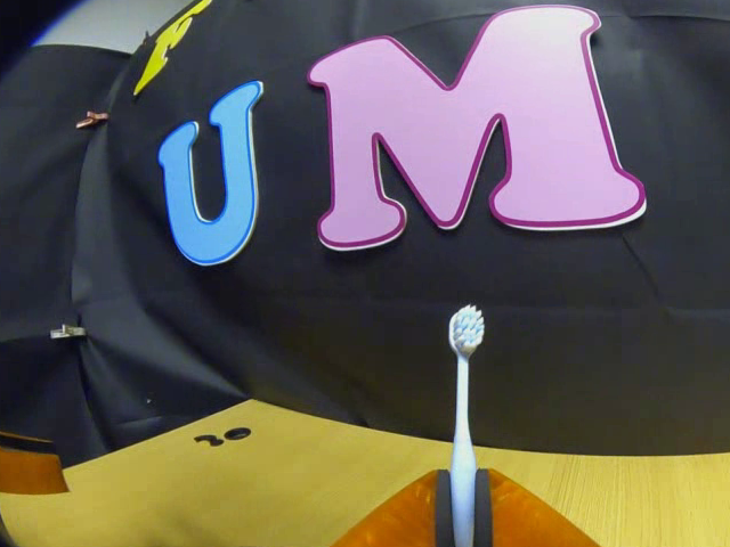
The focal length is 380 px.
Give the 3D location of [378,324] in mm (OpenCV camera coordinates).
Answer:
(16, 72, 459)

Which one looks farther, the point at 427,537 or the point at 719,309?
the point at 719,309

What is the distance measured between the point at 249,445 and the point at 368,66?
0.663 metres

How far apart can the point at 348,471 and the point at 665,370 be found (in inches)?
16.91

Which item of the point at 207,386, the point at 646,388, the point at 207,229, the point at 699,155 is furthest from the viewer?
the point at 207,386

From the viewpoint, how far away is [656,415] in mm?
280

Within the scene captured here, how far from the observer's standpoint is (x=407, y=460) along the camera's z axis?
44.9 centimetres

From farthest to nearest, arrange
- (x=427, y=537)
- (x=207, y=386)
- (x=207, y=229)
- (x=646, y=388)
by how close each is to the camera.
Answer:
1. (x=207, y=386)
2. (x=207, y=229)
3. (x=646, y=388)
4. (x=427, y=537)

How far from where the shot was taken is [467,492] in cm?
10.4

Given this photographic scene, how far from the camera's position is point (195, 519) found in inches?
12.96

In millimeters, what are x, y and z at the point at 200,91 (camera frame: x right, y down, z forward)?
(-340, -391, 563)

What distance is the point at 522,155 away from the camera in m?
0.309

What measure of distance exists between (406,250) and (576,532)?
357mm

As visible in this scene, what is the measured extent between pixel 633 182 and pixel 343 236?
0.320m

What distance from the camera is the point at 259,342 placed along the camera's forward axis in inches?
24.55

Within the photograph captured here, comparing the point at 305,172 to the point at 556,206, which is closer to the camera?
the point at 556,206

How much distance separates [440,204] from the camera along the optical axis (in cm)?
36.5

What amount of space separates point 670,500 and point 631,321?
0.232 metres

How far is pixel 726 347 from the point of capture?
0.730ft

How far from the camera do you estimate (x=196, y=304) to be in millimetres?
705

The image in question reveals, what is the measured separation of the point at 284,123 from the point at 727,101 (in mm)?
516

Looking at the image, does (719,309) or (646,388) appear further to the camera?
(646,388)

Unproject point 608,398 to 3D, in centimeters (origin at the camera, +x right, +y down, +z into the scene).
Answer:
(25.9, 15.3, 31.3)
